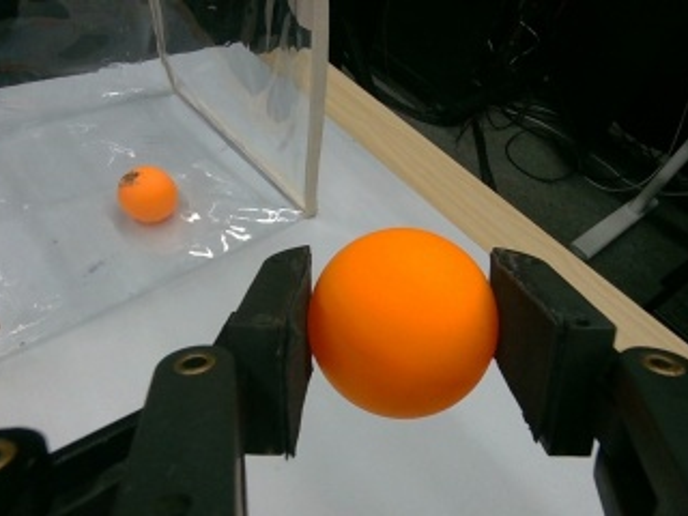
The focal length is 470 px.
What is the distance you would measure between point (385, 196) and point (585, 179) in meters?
1.473

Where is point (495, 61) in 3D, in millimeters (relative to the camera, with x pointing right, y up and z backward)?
(561, 727, -1697)

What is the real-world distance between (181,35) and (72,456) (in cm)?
46.6

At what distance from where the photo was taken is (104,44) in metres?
0.424

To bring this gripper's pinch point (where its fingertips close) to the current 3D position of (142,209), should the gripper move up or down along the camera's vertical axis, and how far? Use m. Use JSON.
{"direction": "up", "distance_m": 0.040}

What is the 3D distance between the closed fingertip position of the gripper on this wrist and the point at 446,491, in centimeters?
20.3

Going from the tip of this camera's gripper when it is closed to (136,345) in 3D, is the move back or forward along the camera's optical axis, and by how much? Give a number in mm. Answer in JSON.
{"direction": "forward", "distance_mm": 178}

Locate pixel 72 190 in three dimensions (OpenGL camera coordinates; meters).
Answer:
(-0.205, 0.051, -0.359)

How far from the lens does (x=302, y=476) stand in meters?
0.257

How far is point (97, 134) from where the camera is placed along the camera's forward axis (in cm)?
40.3

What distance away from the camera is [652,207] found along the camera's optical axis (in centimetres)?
152.2

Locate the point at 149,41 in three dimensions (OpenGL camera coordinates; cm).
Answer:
(-18.5, 20.6, -45.0)

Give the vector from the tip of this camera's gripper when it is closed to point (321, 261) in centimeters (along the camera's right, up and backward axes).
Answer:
(-3.0, 0.4, -24.4)

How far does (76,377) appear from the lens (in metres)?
0.271

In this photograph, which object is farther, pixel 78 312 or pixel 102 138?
pixel 102 138

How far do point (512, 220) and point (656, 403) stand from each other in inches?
16.71

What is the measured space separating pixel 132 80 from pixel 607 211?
1.521 m

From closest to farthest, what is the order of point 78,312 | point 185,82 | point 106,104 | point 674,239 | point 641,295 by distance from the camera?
point 78,312, point 106,104, point 185,82, point 641,295, point 674,239

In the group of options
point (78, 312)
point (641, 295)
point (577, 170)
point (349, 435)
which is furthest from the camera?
point (577, 170)

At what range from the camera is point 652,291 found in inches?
51.89

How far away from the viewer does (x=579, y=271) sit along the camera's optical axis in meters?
0.425

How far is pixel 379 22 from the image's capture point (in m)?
1.550

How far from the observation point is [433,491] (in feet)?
0.862

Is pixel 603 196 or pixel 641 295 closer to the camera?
pixel 641 295

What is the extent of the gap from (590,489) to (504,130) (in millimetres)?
1641

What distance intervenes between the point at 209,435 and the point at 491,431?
27.5 cm

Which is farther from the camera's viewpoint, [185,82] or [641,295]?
[641,295]
